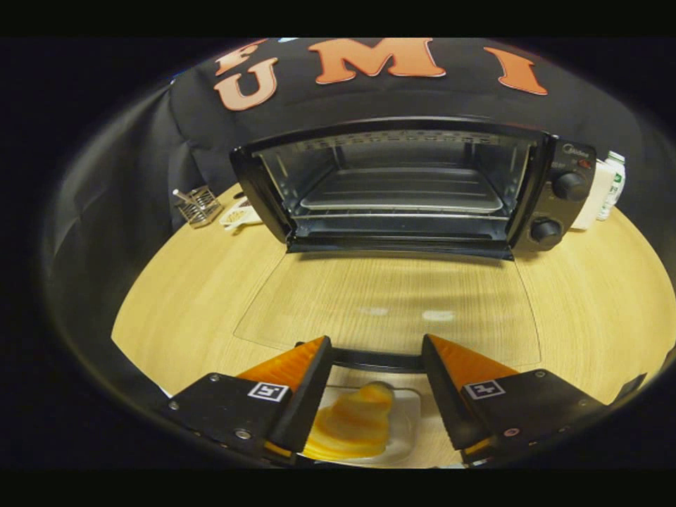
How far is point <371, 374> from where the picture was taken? 19.2 cm
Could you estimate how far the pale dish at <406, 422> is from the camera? 14.0 cm
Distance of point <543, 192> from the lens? 13.3 cm
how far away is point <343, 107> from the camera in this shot 64.2 cm
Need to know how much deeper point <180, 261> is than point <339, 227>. 18.0 cm
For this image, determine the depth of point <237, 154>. 21.8 cm
